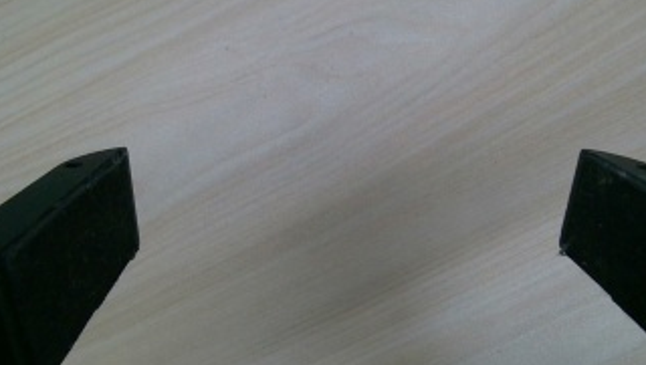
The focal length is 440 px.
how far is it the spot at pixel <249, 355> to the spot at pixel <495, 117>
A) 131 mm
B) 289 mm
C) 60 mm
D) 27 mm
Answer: A
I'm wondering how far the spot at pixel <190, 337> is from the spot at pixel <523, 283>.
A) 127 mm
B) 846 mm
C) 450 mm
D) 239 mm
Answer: A
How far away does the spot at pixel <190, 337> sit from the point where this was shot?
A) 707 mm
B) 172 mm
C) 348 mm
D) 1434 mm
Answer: B
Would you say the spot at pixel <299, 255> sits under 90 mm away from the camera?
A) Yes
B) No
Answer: B
